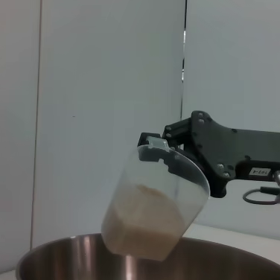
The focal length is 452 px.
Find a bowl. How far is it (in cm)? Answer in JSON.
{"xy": [162, 269], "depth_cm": 47.1}
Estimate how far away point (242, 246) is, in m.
0.827
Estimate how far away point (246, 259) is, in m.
0.424
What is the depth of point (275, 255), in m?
0.771
